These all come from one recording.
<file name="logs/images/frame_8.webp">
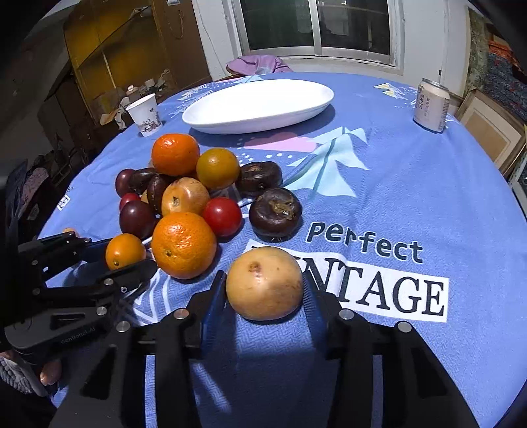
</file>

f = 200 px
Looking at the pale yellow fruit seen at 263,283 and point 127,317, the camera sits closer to the pale yellow fruit seen at 263,283.
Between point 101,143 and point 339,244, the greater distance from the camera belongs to point 101,143.
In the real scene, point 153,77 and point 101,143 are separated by 72.9 cm, point to point.
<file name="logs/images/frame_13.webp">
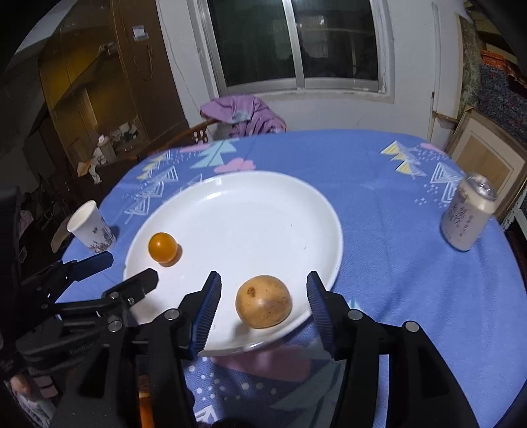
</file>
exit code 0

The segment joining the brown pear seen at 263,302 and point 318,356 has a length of 7.4 cm.
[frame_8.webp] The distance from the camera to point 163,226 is 12.3 cm.
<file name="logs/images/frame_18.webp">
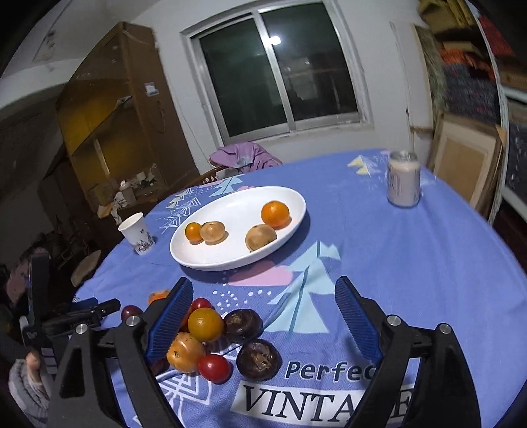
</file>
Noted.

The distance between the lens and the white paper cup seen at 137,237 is 39.9 cm.
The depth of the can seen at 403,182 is 27.8 cm.
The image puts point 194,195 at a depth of 66.4 cm.
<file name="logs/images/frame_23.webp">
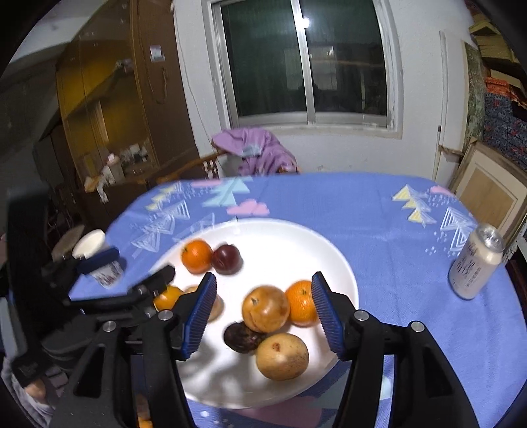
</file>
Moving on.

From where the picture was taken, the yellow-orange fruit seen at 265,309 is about 15.7 cm away.
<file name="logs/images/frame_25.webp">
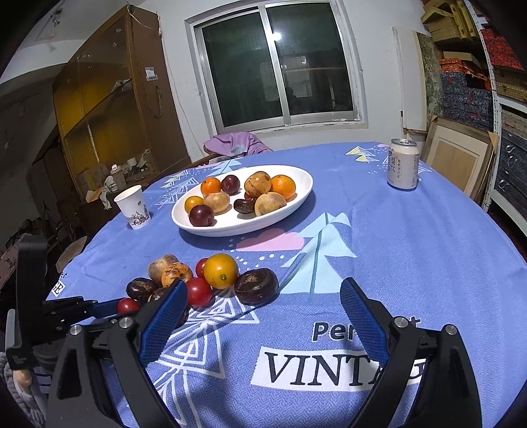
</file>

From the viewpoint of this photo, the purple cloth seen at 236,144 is 114.9 cm away.
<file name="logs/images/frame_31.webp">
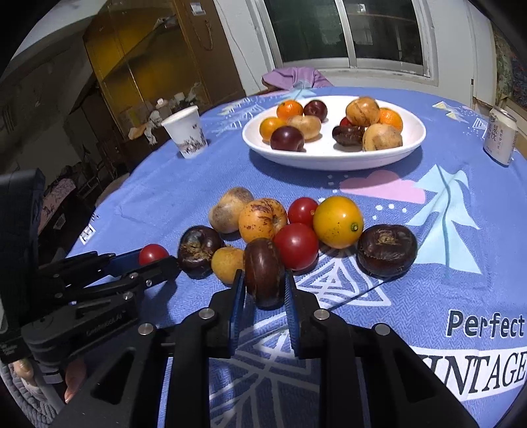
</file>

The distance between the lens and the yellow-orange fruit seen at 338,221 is 12.3 cm.
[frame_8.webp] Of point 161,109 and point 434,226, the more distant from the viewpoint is point 161,109.
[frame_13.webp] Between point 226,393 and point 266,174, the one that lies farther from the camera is point 266,174.
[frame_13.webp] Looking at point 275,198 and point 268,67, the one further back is point 268,67.
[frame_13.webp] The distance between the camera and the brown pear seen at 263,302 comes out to 14.5 cm.
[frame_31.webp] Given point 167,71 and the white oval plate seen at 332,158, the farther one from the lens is point 167,71.
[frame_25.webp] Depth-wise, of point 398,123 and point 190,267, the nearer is point 190,267.
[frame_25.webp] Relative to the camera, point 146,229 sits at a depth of 38.3 cm.
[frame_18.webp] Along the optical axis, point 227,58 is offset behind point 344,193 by 76.2 cm.
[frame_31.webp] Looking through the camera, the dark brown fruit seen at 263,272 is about 11.3 cm away.
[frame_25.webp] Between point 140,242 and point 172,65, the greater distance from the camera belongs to point 172,65.
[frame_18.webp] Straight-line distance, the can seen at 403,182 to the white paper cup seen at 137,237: 55.0 cm.
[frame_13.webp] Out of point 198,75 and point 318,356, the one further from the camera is point 198,75.
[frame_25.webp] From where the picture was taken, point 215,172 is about 59.9 cm away.
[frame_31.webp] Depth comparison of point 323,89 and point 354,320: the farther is point 323,89.
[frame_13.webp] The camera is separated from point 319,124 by 113.2 cm.
